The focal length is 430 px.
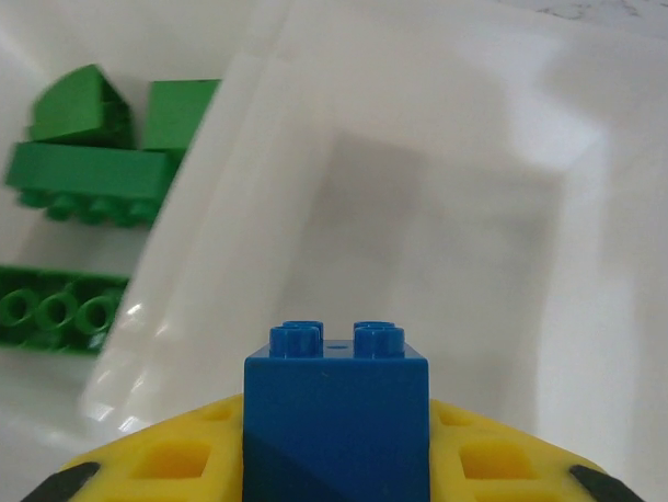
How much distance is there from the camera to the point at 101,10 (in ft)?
0.53

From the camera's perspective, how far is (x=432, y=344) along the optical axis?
175 mm

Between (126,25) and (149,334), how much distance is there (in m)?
0.13

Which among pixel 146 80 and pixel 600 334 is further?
pixel 146 80

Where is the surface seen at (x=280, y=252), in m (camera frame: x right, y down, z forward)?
(-0.021, 0.001, 0.171)

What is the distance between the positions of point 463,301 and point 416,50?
0.324 feet

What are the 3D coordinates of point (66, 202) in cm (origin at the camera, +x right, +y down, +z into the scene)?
(-10.6, -1.9, 16.9)

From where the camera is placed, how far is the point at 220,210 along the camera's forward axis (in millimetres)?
111

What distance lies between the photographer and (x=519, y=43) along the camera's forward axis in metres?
0.13

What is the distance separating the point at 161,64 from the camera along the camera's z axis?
0.18 metres

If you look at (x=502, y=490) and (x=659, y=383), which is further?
(x=659, y=383)

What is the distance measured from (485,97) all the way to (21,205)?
0.601 feet

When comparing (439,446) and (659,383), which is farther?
(659,383)

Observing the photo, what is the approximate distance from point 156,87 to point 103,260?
78 mm

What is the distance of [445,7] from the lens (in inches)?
5.09

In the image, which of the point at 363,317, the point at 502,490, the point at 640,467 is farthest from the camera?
the point at 363,317

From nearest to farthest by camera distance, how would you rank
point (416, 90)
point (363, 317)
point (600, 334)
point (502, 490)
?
point (502, 490), point (600, 334), point (416, 90), point (363, 317)

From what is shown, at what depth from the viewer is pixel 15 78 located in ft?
0.55

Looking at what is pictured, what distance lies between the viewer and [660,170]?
115 millimetres

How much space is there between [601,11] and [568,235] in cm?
14.2

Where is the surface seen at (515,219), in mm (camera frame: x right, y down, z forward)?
(79, -14, 188)

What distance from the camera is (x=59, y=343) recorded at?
16.2 centimetres

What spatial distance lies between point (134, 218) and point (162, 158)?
32 millimetres
